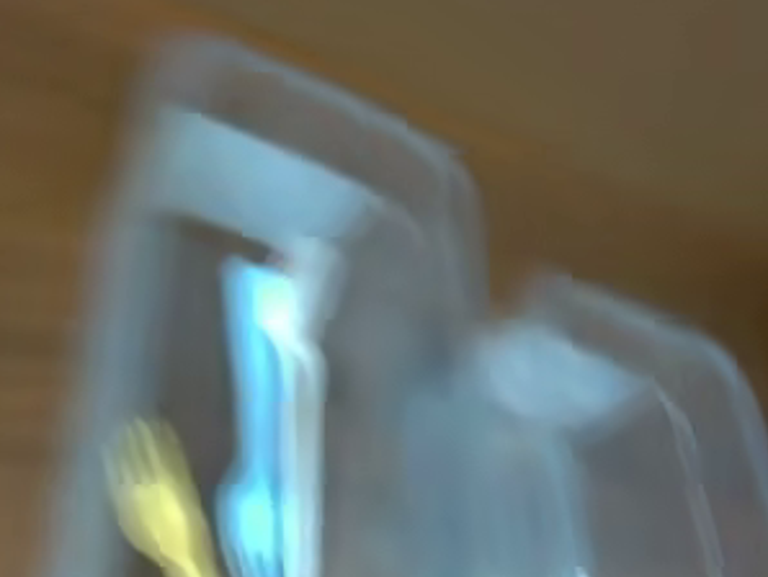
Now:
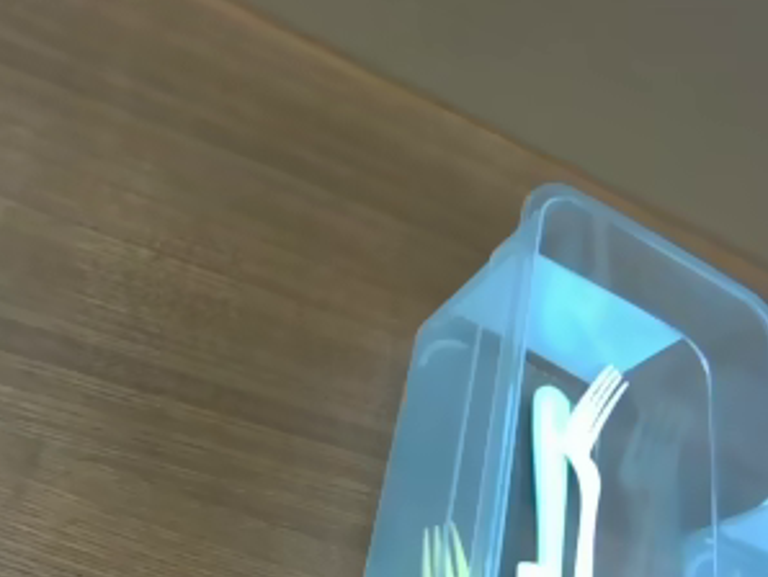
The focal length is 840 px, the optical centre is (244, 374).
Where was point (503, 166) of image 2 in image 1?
[191, 39]
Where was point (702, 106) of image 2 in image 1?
out of view
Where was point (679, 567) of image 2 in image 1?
[403, 432]
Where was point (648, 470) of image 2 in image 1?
[360, 337]
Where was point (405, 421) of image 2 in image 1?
[87, 318]
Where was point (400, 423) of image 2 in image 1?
[82, 322]
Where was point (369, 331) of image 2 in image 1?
[39, 226]
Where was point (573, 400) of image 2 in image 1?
[278, 276]
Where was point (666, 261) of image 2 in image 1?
[327, 106]
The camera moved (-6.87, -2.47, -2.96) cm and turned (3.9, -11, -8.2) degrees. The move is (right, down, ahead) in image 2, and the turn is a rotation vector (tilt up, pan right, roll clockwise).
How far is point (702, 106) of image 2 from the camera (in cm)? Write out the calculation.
Same point in image 1: out of view, so can't triangulate
Depth ≈ 46.0 cm
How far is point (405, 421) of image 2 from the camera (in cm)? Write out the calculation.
Same point in image 1: (87, 318)
Lens distortion: small
Without the rotation = (87, 318) rotated by (-3.9, 11, 8.2) degrees = (255, 366)
Shift in x = 255 − 405 = -150 px
Pixels from centre = 255 − 244 = 11 px
Depth = (focal length × move right − pixels from centre × move ahead) ÷ shift = (840 × (-6.87) − 11 × (-2.96)) ÷ (-150) = (-5770.8 − (-32.56)) ÷ (-150) = -5738.24 ÷ (-150) = 38.3 cm
